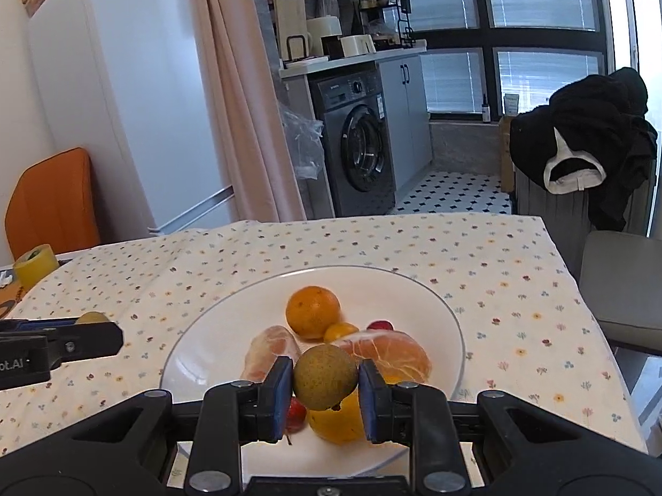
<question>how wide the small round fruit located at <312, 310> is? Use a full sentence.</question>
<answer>In reality, the small round fruit located at <312, 310> is 4.1 cm wide.</answer>
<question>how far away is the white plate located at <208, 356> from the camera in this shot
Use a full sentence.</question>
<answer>The range from the camera to the white plate located at <208, 356> is 29.2 cm.</answer>
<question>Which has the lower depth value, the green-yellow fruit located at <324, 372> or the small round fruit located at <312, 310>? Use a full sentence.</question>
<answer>Between the green-yellow fruit located at <324, 372> and the small round fruit located at <312, 310>, the one that comes first in depth is the green-yellow fruit.</answer>
